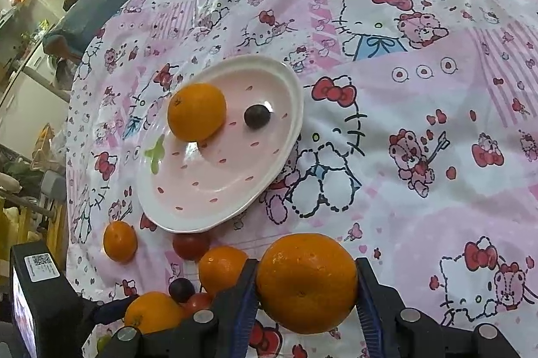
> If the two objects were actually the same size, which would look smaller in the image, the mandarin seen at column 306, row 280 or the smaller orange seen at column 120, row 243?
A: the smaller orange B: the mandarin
A
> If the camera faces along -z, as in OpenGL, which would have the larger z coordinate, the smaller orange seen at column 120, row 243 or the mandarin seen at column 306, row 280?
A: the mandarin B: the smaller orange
A
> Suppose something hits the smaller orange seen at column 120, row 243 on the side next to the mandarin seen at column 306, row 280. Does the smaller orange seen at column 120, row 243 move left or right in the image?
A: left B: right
A
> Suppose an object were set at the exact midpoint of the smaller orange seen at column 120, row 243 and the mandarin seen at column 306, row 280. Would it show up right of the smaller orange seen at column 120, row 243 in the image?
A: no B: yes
B
